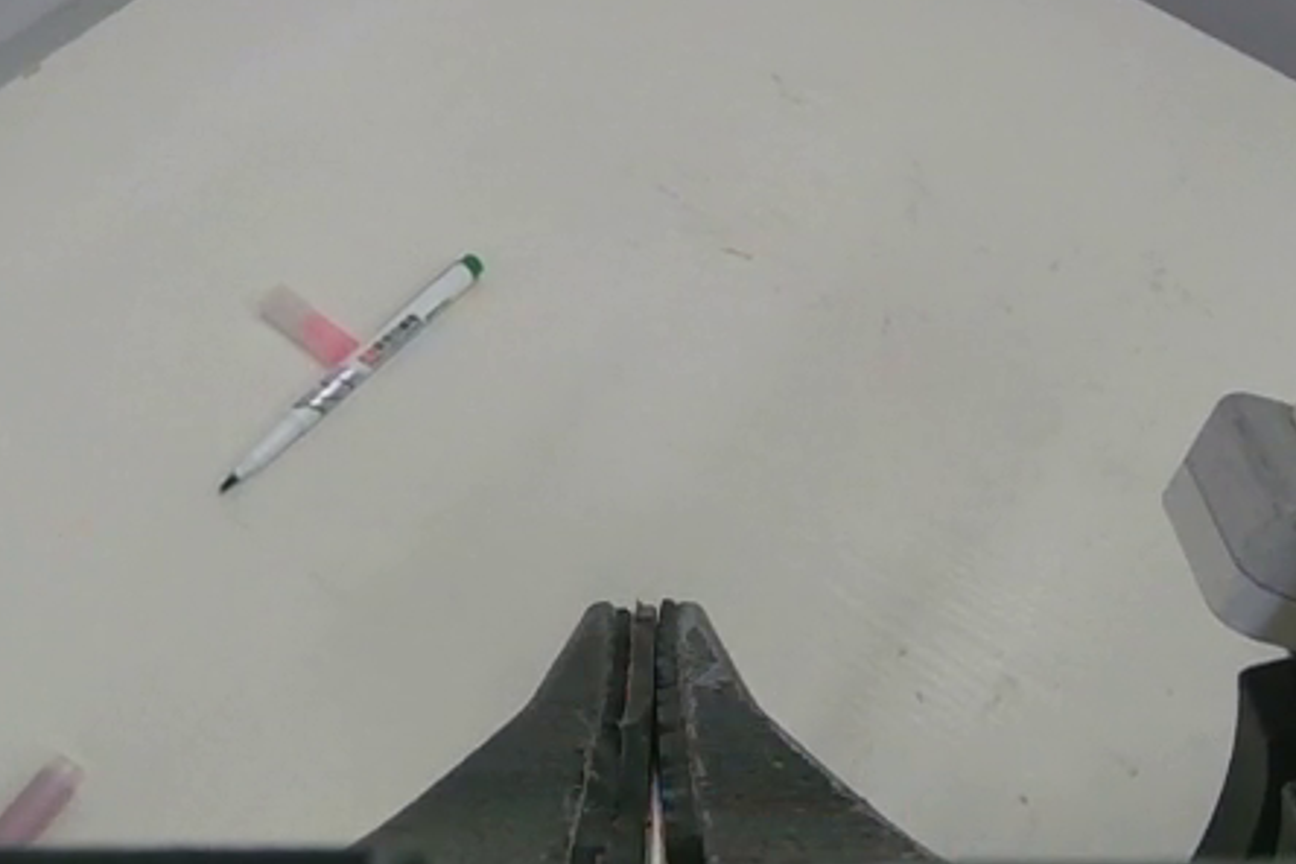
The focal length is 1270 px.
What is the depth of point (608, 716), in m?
0.11
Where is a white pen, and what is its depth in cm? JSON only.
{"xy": [450, 284], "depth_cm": 48.9}
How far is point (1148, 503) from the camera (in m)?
0.49
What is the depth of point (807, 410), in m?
0.49
